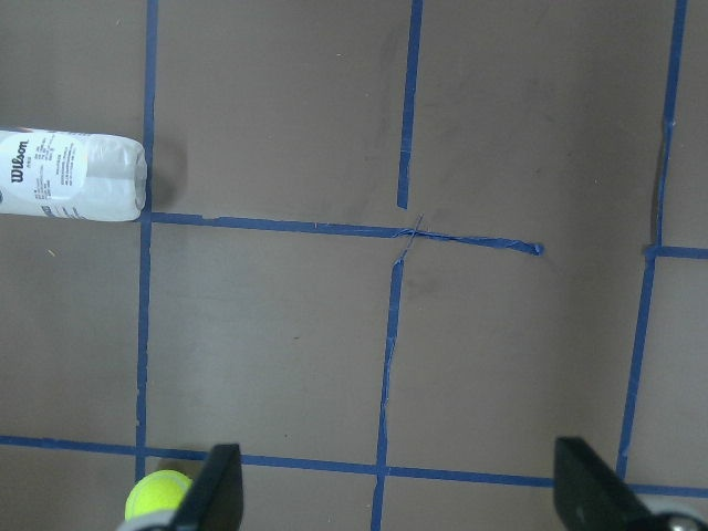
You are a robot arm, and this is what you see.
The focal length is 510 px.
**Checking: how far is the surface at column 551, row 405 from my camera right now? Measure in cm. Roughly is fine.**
Looks like 50 cm.

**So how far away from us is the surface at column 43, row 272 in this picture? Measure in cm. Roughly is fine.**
The depth is 50 cm.

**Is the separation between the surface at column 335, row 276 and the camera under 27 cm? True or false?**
false

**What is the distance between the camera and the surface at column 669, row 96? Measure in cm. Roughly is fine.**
47 cm or so.

